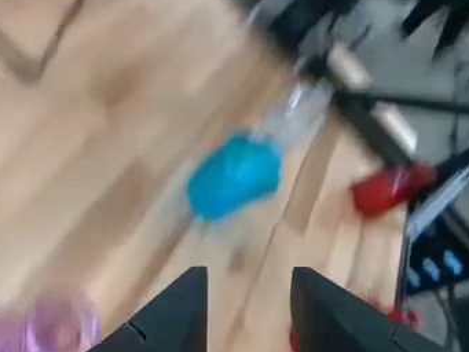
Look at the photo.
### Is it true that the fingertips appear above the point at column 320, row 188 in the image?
No.

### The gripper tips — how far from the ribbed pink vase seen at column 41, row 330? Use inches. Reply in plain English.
From the end effector fingertips to the ribbed pink vase seen at column 41, row 330 it is 5 inches.

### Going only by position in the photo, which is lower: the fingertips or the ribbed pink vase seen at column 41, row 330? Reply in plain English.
The ribbed pink vase seen at column 41, row 330 is lower in the photo.

